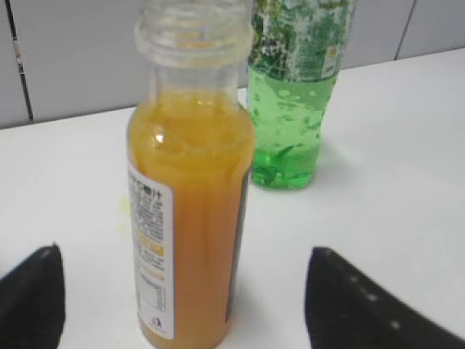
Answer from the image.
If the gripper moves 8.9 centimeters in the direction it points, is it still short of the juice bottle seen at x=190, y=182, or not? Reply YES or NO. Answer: NO.
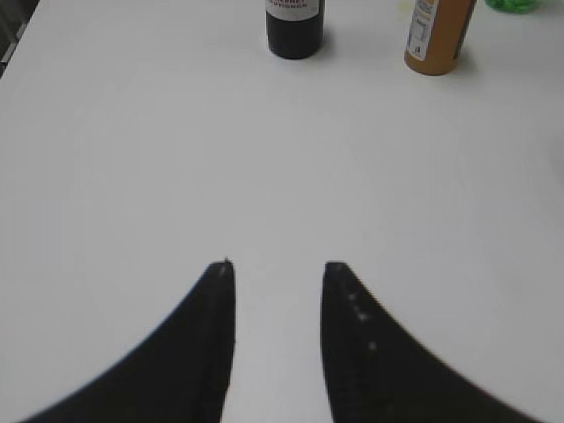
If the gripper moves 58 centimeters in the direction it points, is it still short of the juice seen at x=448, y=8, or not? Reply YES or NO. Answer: NO.
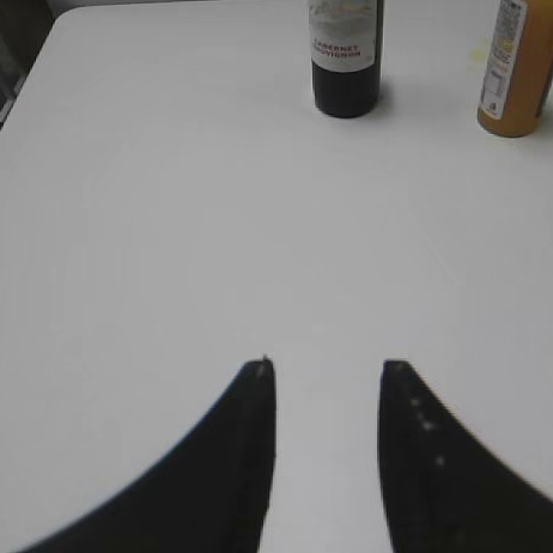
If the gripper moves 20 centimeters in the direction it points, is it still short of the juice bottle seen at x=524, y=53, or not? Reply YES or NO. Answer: YES.
